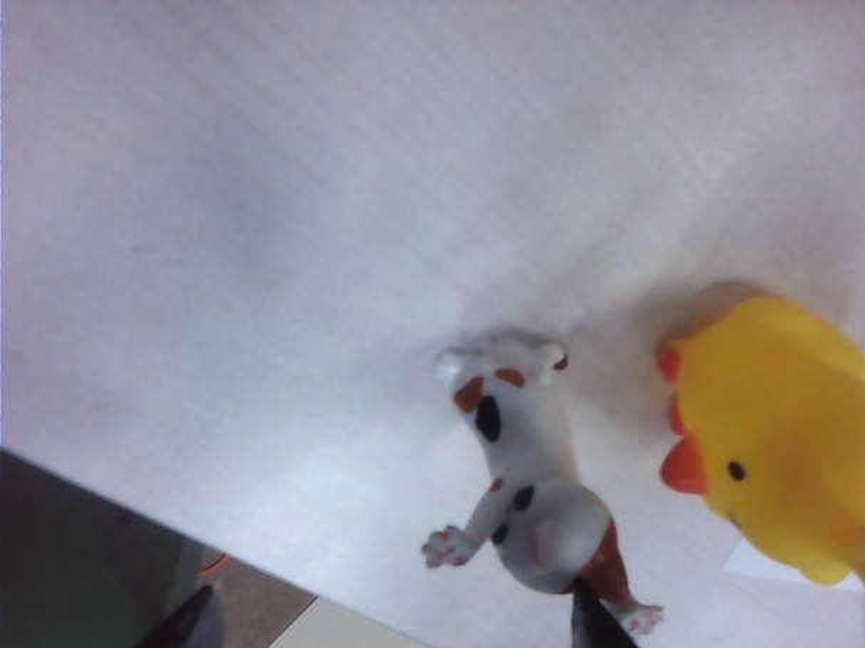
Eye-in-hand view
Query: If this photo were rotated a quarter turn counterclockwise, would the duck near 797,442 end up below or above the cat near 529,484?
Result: above
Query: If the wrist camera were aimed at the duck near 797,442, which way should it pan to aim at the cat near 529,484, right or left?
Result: left
